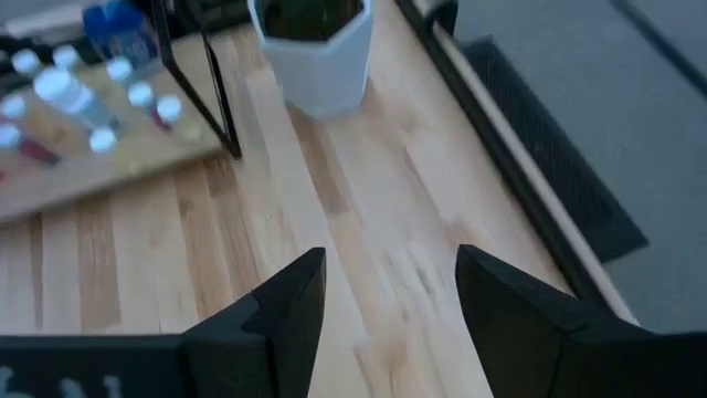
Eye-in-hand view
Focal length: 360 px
tool-frame move to the plant pot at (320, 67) (cm; positive means right and down and forward):
[-5.3, -5.5, 33.0]
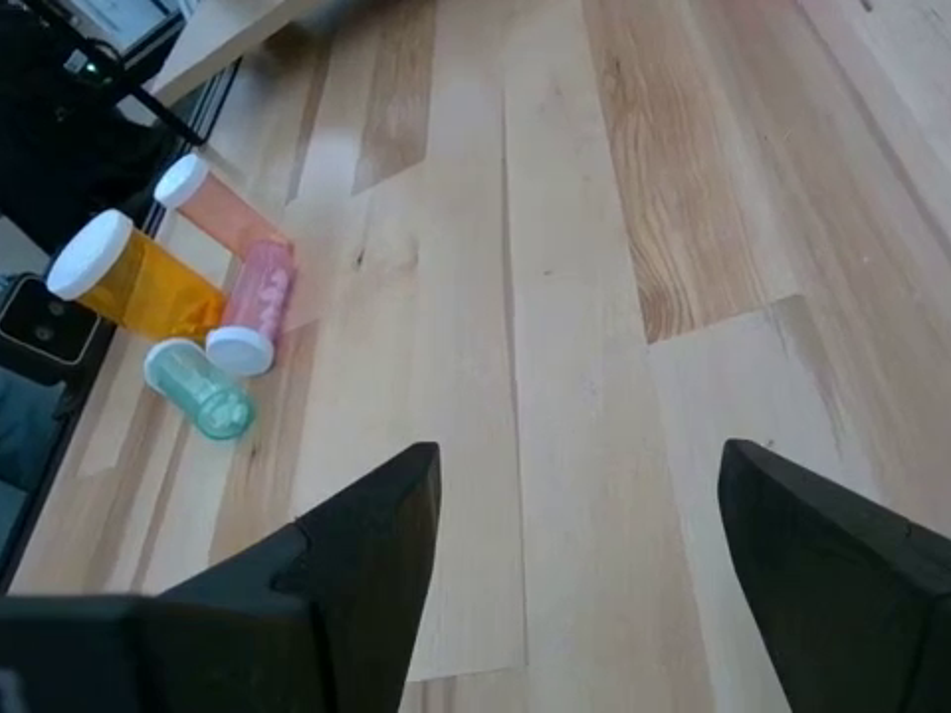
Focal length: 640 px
tool-frame move to the wide white cap at (183, 179) (cm; use signs: + is right and down and forward):
[-15.8, -3.3, 18.9]
